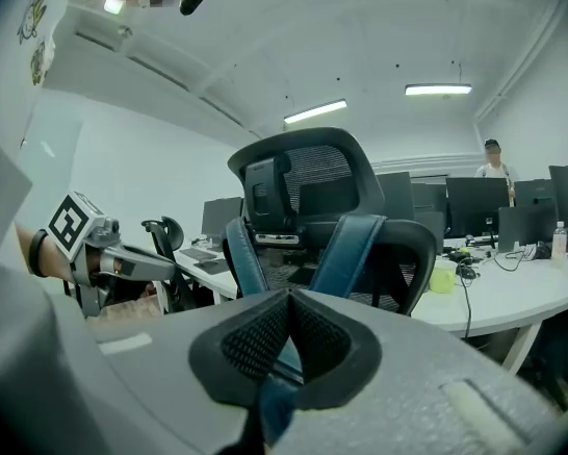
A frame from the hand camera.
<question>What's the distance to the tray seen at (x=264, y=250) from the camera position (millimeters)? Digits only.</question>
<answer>not in frame</answer>
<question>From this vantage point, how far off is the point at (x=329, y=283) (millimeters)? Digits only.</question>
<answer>221</answer>
